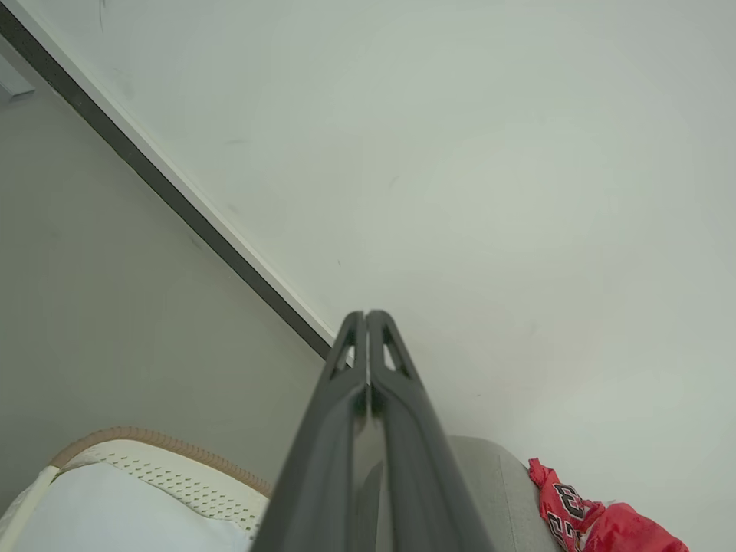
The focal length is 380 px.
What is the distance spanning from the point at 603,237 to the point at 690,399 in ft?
1.71

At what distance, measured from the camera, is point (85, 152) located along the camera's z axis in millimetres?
601

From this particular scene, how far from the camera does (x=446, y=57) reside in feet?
1.78

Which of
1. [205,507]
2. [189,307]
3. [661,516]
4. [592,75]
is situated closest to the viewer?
[205,507]

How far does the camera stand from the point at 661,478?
1015mm

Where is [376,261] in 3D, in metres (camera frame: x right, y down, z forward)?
(0.015, -0.027, 0.734)

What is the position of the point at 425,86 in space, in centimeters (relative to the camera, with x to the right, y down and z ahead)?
(8.6, -28.1, 56.6)

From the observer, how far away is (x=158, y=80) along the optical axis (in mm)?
590

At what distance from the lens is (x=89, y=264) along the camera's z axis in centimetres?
52.3

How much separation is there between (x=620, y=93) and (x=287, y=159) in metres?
0.51

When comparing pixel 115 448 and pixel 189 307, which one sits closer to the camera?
pixel 115 448

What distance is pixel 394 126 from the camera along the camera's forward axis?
599 millimetres

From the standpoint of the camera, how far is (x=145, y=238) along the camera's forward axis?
0.63 meters

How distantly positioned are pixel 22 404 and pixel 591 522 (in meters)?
0.79

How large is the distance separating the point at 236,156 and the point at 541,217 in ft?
1.76

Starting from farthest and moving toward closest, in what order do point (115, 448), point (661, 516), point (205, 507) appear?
point (661, 516) > point (205, 507) > point (115, 448)

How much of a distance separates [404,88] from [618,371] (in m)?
0.75

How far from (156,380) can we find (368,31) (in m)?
0.59

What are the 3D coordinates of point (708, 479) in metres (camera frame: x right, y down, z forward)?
(0.960, 0.572, 1.002)

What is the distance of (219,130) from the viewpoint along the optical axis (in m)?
0.63

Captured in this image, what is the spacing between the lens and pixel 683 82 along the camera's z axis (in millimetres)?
531

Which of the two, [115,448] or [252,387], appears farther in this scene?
[252,387]

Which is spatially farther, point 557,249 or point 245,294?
point 245,294
